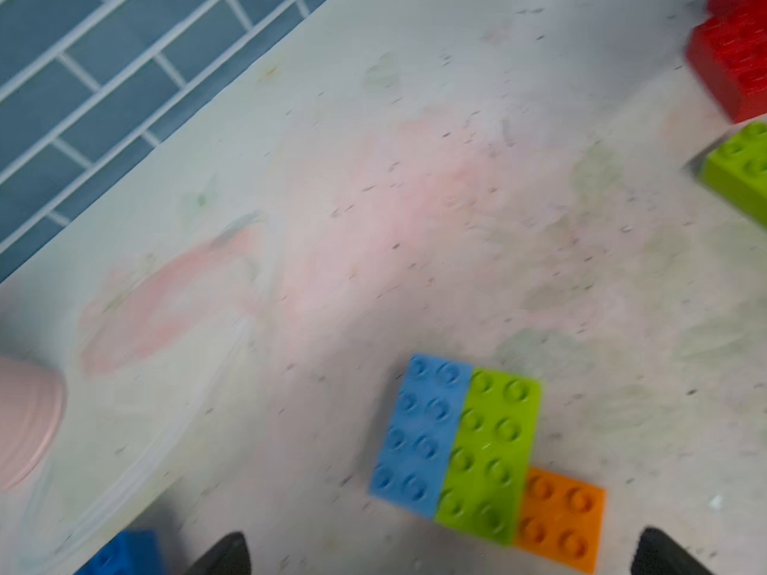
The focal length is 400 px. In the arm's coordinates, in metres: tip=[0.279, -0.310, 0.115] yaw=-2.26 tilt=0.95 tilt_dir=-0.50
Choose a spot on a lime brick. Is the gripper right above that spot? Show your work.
Lime brick: pixel (484, 485)
Going straight down, the gripper lands at: (484, 529)
Gap right in the image ≈ 0.000 m
Gap up in the image ≈ 0.014 m
Image right, in the arm's axes = (cos(yaw), sin(yaw)) = (cos(-2.26), sin(-2.26)) = (-0.636, -0.772)
Image up, in the arm's axes = (-sin(yaw), cos(yaw)) = (0.772, -0.636)
Move = gap right × image right + gap up × image up = 0.000 × (-0.636, -0.772) + 0.014 × (0.772, -0.636) = (0.011, -0.009) m
Goal = tip + move = (0.279, -0.310) + (0.011, -0.009) = (0.290, -0.319) m
Distance to move = √(0.011² + (-0.009)²) = 0.014 m
Lined up (within 0.02 m)? 0.014 < 0.02, so yes
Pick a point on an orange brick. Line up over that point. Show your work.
Orange brick: pixel (563, 505)
Going straight down, the gripper lands at: (484, 529)
Gap right in the image ≈ 0.029 m
Gap up in the image ≈ 0.009 m
Image right, in the arm's axes = (cos(yaw), sin(yaw)) = (cos(-2.26), sin(-2.26)) = (-0.636, -0.772)
Image up, in the arm's axes = (-sin(yaw), cos(yaw)) = (0.772, -0.636)
Move = gap right × image right + gap up × image up = 0.029 × (-0.636, -0.772) + 0.009 × (0.772, -0.636) = (-0.011, -0.028) m
Goal = tip + move = (0.279, -0.310) + (-0.011, -0.028) = (0.268, -0.338) m
Distance to move = √((-0.011)² + (-0.028)²) = 0.030 m
Lined up before moving (within 0.02 m)? 0.030 ≥ 0.02, so no
